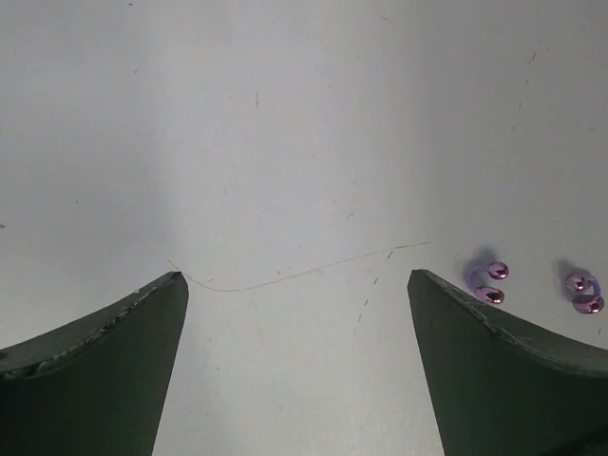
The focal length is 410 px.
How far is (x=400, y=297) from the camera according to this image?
272 millimetres

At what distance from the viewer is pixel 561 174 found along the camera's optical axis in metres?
0.28

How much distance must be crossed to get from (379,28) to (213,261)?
172mm

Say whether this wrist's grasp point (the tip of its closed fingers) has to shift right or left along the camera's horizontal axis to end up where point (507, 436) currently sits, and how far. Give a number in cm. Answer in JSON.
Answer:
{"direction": "right", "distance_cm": 4.1}

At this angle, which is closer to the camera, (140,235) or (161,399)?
(161,399)

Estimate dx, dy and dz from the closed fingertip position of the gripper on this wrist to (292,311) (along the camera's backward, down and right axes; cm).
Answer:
(-11.3, 3.4, -0.5)

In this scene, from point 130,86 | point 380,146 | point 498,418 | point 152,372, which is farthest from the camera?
point 380,146

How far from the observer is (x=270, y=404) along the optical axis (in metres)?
0.27

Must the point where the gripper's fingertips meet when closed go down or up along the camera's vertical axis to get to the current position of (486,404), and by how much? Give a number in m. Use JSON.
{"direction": "down", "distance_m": 0.018}

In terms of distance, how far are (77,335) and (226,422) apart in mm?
208

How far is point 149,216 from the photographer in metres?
0.24

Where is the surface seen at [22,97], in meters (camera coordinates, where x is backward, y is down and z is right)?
(-0.220, -0.071, -0.154)

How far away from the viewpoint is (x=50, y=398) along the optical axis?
2.73 inches

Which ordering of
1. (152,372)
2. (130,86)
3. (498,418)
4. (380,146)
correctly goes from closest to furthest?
(498,418), (152,372), (130,86), (380,146)

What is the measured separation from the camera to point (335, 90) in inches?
9.66

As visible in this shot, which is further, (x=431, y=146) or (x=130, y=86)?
(x=431, y=146)

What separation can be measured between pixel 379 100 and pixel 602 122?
0.518 ft

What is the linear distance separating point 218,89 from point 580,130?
0.24m

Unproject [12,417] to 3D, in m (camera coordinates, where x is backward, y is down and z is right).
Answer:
(-0.060, 0.029, -0.044)

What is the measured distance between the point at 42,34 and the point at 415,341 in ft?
0.95

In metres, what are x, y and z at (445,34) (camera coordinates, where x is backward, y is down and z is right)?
(-0.250, -0.119, 0.087)

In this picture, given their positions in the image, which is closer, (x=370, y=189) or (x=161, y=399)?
(x=161, y=399)

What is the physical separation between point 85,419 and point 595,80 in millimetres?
332

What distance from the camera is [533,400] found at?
6.8 cm

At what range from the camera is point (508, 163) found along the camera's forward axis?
0.27 meters

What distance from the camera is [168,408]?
259 mm

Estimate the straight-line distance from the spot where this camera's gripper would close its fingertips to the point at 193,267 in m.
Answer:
0.12
